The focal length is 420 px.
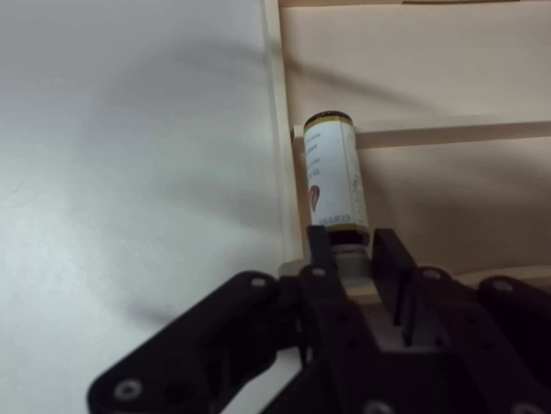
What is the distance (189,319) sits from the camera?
102mm

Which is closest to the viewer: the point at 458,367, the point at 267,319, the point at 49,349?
the point at 458,367

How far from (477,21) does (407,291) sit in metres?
0.214

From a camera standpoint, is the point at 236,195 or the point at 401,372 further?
the point at 236,195

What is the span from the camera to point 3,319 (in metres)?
0.219

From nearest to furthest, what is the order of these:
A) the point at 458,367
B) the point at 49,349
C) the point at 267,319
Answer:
the point at 458,367 → the point at 267,319 → the point at 49,349

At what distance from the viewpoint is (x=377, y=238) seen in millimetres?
161

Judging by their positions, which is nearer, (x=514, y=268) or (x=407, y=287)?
(x=407, y=287)

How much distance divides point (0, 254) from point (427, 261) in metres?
0.235

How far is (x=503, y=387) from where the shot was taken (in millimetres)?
75

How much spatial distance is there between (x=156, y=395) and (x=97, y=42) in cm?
21.8

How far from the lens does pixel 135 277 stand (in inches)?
9.03

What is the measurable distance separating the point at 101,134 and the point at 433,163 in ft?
0.633

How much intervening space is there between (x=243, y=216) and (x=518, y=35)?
0.685 feet

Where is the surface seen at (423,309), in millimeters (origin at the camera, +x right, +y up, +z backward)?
(39, -27, -112)

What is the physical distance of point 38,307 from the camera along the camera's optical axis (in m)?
0.222

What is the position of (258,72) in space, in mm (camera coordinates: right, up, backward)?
(-10, 79, -249)

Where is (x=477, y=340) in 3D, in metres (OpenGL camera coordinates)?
(0.044, -0.029, -0.090)

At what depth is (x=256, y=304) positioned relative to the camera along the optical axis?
4.35 inches

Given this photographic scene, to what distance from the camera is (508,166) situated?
0.259 metres

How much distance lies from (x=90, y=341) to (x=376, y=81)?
21.9 cm

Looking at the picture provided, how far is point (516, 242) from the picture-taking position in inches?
10.03

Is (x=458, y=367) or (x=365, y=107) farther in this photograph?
(x=365, y=107)
